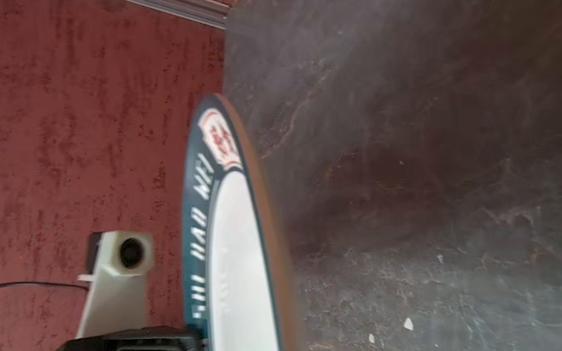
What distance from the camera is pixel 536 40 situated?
20.3 cm

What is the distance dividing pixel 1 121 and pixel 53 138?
76 mm

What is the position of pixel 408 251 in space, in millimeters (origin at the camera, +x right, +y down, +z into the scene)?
(101, 57, 276)

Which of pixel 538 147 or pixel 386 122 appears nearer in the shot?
pixel 538 147

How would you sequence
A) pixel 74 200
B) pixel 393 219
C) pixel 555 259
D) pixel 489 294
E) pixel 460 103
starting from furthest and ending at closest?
pixel 74 200, pixel 393 219, pixel 460 103, pixel 489 294, pixel 555 259

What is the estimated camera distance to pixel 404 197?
0.285 metres

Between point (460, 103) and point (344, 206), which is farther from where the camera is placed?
point (344, 206)

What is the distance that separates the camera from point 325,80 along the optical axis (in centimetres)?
40.7

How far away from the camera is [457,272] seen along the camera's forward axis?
0.235 metres

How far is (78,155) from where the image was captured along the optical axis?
2.247 ft

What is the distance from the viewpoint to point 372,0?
1.126 ft

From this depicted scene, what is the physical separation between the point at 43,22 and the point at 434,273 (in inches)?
29.84

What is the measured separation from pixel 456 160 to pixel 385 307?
129mm

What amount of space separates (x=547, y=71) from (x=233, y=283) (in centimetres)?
20.1

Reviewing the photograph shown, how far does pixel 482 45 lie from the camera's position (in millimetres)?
234

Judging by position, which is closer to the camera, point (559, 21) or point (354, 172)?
point (559, 21)

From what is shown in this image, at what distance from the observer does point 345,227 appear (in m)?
0.352

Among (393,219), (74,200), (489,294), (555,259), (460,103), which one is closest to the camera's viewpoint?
(555,259)

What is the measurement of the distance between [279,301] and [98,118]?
28.71 inches

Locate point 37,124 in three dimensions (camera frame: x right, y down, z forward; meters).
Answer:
(-0.424, -0.080, 0.663)

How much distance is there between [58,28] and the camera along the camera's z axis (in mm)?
694

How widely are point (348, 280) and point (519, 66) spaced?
218 millimetres

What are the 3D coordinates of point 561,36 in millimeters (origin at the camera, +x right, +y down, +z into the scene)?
(152, -70, 191)
